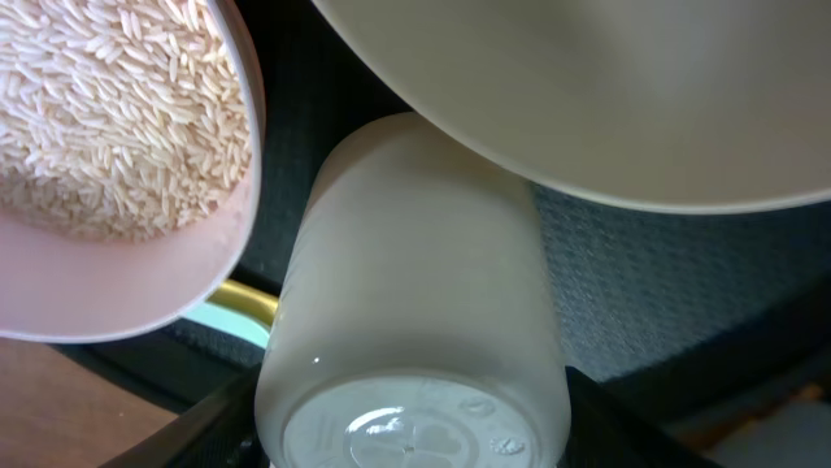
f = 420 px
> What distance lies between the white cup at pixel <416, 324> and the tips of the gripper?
Distance is 3.3 cm.
